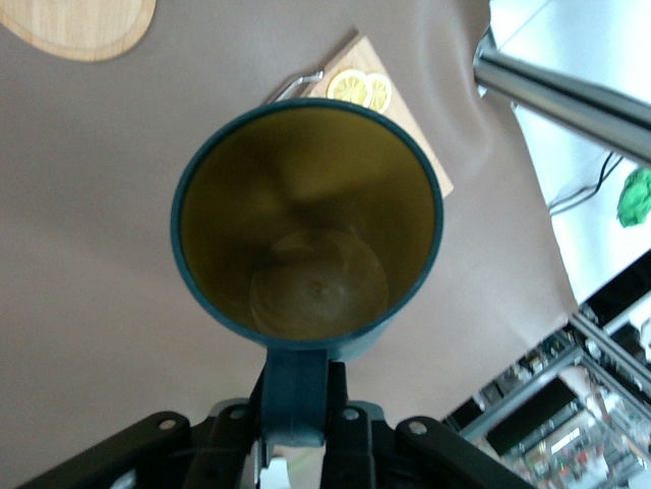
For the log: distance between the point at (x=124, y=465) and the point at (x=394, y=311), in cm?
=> Approximately 7.9 centimetres
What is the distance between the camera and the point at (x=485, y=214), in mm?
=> Approximately 814 millimetres
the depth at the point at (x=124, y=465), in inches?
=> Approximately 3.7 inches
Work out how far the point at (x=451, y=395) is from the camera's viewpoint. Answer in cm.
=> Approximately 143.1 centimetres
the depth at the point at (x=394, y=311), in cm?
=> Approximately 11.4 centimetres
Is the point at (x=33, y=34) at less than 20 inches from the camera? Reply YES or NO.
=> YES
